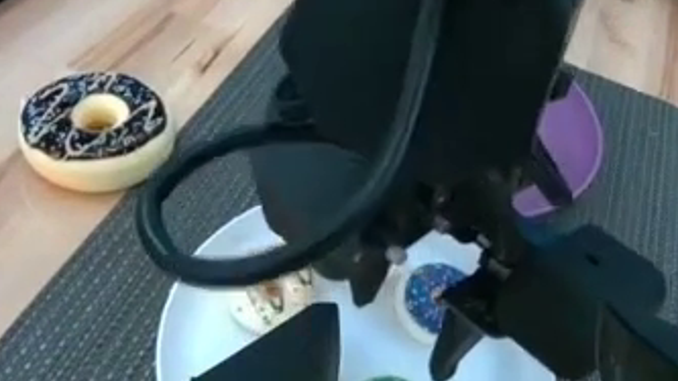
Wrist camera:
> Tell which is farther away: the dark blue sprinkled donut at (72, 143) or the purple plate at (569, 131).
The purple plate
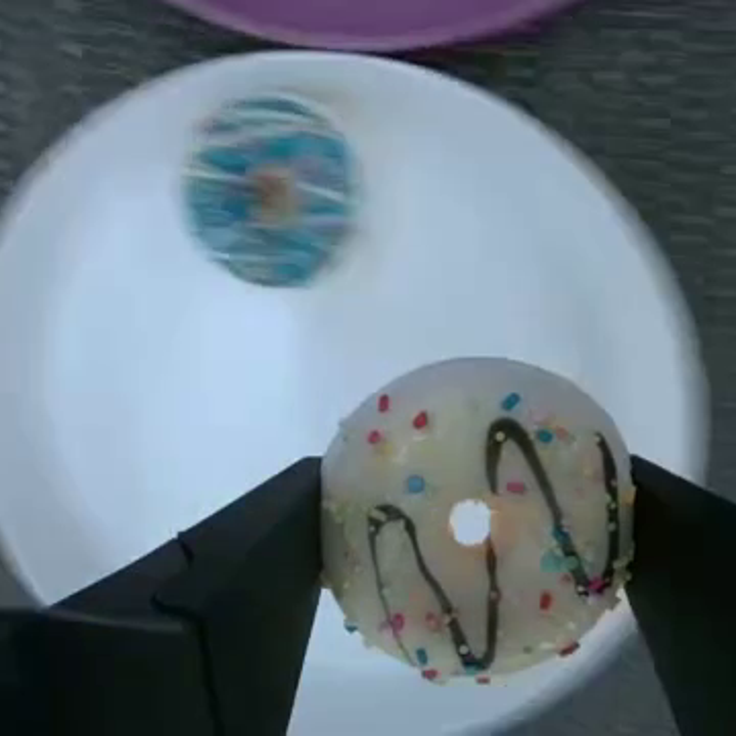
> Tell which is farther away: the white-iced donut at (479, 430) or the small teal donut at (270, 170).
The small teal donut
